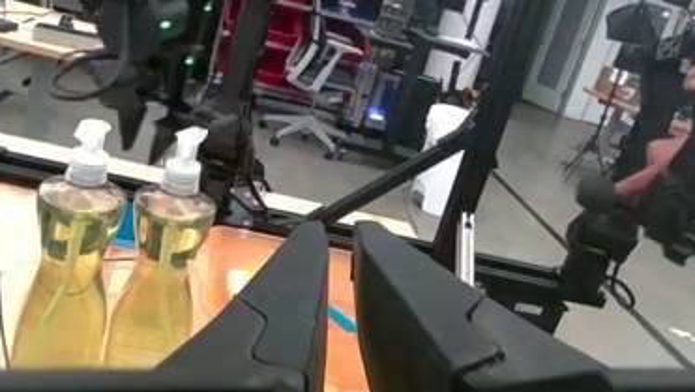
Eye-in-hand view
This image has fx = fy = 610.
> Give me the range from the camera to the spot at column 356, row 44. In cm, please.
439.6 cm from the camera.
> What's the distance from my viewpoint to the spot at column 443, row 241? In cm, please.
It's about 95.0 cm away.
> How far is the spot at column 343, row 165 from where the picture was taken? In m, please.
Estimated at 4.085 m.
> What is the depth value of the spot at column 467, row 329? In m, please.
I'd estimate 0.070 m.
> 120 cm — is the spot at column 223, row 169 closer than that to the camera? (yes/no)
Yes
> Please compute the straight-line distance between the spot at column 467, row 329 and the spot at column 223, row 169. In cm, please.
It comes to 82.1 cm.
